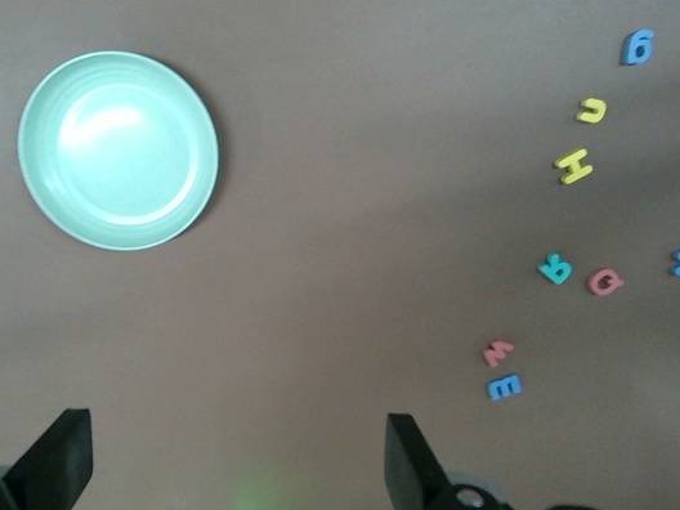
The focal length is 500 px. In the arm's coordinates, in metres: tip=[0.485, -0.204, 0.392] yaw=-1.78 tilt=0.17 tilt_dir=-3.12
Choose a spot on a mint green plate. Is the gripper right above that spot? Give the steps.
Mint green plate: pixel (117, 137)
Where the gripper would land: (247, 214)
Offset right in the image ≈ -0.133 m
Offset up in the image ≈ 0.088 m
Image right, in the arm's axes = (cos(yaw), sin(yaw)) = (cos(-1.78), sin(-1.78)) = (-0.208, -0.978)
Image up, in the arm's axes = (-sin(yaw), cos(yaw)) = (0.978, -0.208)
Move = offset right · image right + offset up · image up = -0.133 · (-0.208, -0.978) + 0.088 · (0.978, -0.208) = (0.114, 0.112) m
Goal = tip + move = (0.485, -0.204) + (0.114, 0.112) = (0.599, -0.092) m
Length of the move = √(0.114² + 0.112²) = 0.160 m
Lined up (within 0.02 m)? 0.160 ≥ 0.02, so no
